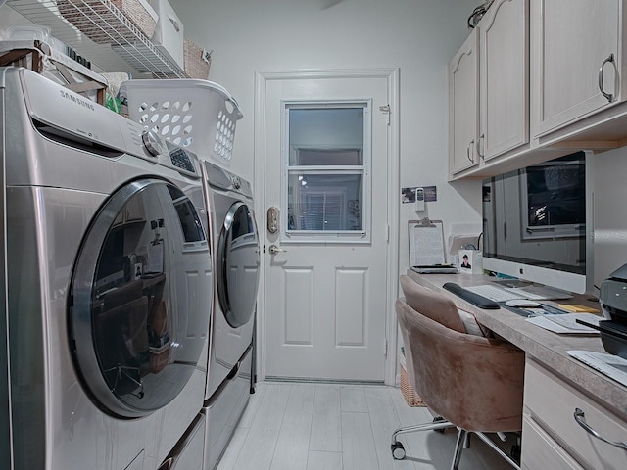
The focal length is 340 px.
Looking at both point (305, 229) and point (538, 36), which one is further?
point (305, 229)

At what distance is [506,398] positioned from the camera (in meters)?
1.13

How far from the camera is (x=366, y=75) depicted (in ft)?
7.57

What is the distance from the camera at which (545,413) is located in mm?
873

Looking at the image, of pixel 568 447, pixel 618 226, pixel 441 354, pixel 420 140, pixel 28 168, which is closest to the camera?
pixel 28 168

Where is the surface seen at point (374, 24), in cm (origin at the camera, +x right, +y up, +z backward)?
(41, 142, -230)

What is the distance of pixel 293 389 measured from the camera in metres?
2.26

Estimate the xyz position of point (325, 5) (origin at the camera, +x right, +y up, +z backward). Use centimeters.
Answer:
(8, 156, -231)

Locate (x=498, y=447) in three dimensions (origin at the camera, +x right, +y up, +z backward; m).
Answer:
(0.74, -0.85, -1.36)

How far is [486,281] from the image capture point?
183 centimetres

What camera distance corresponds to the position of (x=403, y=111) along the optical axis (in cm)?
230

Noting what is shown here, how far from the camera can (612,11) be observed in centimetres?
97

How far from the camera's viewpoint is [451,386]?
119cm

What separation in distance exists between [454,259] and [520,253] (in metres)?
0.70

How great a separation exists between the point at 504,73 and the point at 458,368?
1.33 m

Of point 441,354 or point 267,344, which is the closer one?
point 441,354

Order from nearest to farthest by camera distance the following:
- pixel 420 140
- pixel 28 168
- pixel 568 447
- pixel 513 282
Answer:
pixel 28 168, pixel 568 447, pixel 513 282, pixel 420 140

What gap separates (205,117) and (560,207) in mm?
1503

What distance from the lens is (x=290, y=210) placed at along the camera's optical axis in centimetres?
237

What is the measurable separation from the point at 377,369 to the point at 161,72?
92.3 inches

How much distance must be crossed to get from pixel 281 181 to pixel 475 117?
4.09 feet

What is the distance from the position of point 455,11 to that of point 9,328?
2768mm
